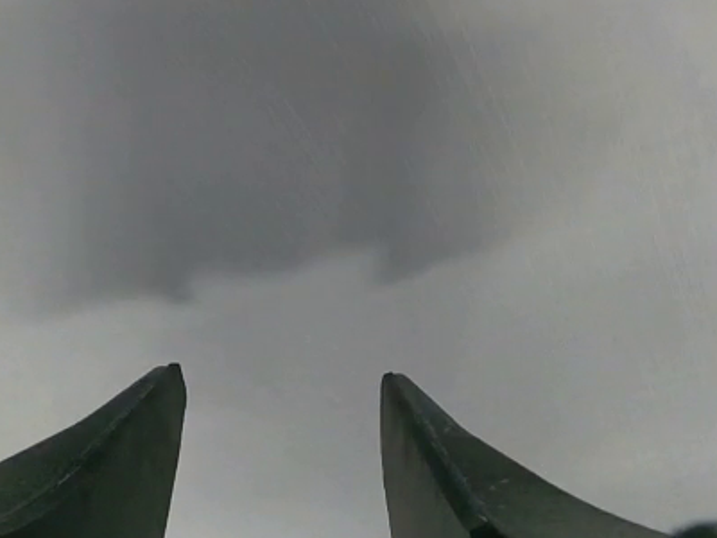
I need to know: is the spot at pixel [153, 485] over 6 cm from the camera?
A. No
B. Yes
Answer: B.
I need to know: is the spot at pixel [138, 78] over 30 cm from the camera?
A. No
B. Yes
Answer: A.
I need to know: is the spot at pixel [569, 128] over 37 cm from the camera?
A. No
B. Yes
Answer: A.
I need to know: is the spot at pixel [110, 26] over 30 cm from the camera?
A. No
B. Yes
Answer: A.
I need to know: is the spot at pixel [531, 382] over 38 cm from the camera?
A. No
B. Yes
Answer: A.
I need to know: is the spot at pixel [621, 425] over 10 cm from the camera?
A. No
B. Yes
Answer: B.
